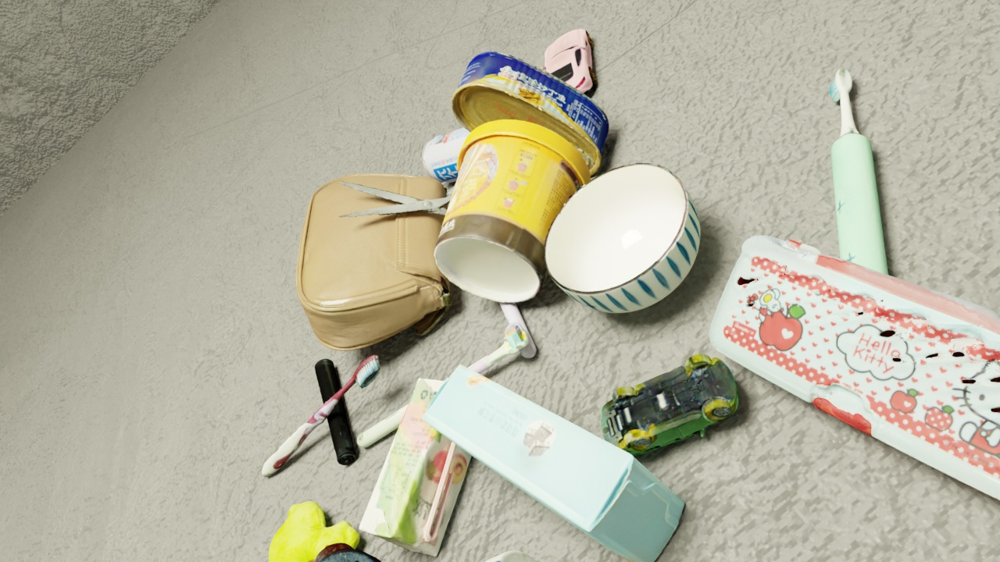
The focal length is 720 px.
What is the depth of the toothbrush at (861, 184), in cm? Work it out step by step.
Edges: (840, 68), (864, 266)
True span across the view: about 13.5 cm
Span in the image = sqrt((864 - 840)^2 + (266 - 68)^2) = 199 px
Distance from the camera = focal length * true span / span in the image = 720 * 13.5 / 199 = 48.8 cm
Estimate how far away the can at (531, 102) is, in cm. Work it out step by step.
Edges: (460, 82), (607, 136)
True span across the view: about 14.4 cm
Span in the image = sqrt((607 - 460)^2 + (136 - 82)^2) = 157 px
Distance from the camera = focal length * true span / span in the image = 720 * 14.4 / 157 = 66.0 cm
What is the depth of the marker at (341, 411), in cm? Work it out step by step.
Edges: (323, 359), (350, 465)
True span across the view: about 10.4 cm
Span in the image = sqrt((350 - 323)^2 + (465 - 359)^2) = 109 px
Distance from the camera = focal length * true span / span in the image = 720 * 10.4 / 109 = 68.7 cm
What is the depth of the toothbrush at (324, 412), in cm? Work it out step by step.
Edges: (378, 359), (263, 476)
True span across the view: about 15.1 cm
Span in the image = sqrt((378 - 263)^2 + (476 - 359)^2) = 164 px
Distance from the camera = focal length * true span / span in the image = 720 * 15.1 / 164 = 66.3 cm
